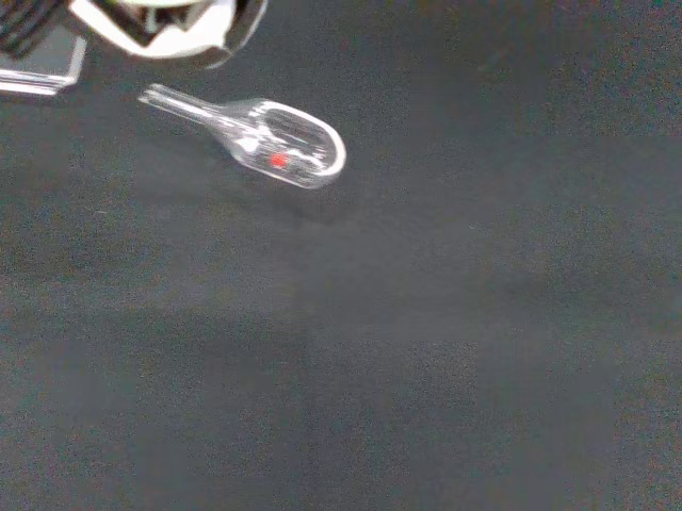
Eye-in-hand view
| estimated depth of the spot at column 86, row 227 | 0.307m. |
| the spot at column 134, row 333 depth | 0.286m. |
| the spot at column 496, row 302 depth (from camera) | 0.327m. |
| the spot at column 411, row 475 depth | 0.277m. |
| estimated 3D distance, the spot at column 496, row 302 to the spot at column 308, row 329 | 0.097m. |
| camera depth of the spot at column 338, row 196 | 0.342m. |
| range the spot at column 86, row 227 to the spot at column 134, row 333 | 0.060m. |
